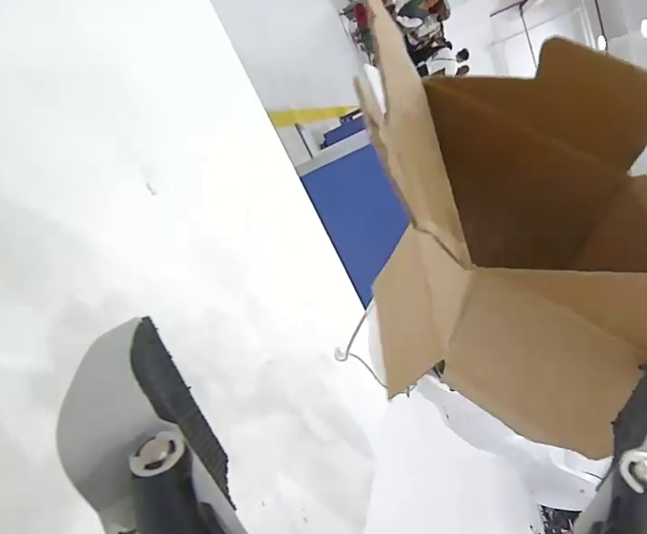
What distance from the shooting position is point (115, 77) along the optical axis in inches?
13.82

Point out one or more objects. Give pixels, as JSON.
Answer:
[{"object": "carton", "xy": [541, 250]}]

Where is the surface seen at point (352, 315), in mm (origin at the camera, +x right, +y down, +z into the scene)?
(39, 67, 599)

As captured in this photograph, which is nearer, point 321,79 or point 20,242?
point 20,242

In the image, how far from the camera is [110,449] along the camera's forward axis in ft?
0.28

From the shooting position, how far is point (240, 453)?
29.8 centimetres

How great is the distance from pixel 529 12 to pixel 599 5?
1.01 m

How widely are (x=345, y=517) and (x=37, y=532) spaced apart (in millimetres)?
277

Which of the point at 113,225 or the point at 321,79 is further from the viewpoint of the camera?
the point at 321,79

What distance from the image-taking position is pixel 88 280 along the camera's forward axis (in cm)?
25.7

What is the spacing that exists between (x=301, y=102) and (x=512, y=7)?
16.675 feet

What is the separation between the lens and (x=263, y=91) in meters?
2.67

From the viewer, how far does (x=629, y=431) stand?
81 millimetres

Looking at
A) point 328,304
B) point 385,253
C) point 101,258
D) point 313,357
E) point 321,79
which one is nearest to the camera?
point 101,258

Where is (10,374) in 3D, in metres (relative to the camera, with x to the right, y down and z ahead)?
(-0.136, 0.047, 0.199)

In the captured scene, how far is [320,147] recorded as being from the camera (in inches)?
127.73

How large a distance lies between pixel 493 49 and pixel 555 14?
1018 mm

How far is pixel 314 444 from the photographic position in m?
0.39
